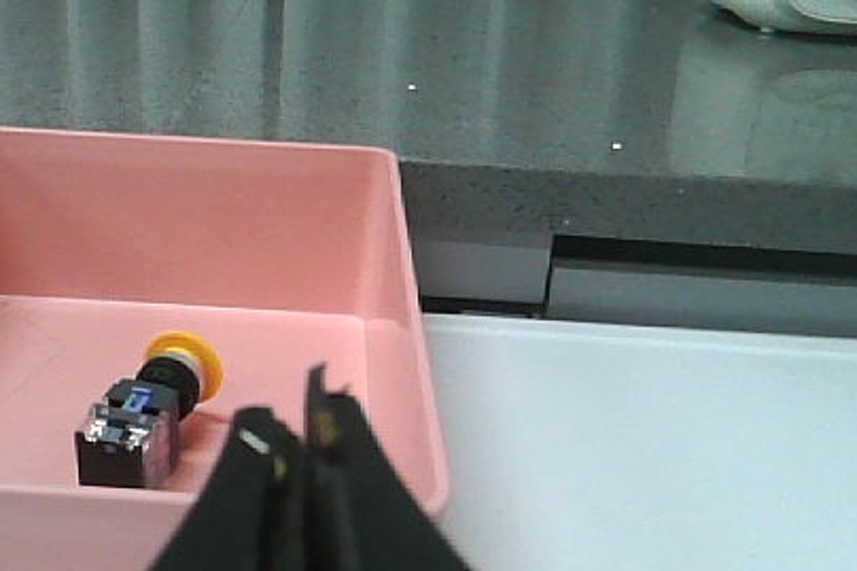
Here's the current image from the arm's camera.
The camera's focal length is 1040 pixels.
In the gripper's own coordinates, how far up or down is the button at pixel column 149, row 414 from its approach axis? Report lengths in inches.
6.4 down
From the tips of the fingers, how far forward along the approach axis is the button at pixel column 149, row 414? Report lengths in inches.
10.6
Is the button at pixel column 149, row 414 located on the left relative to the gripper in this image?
yes
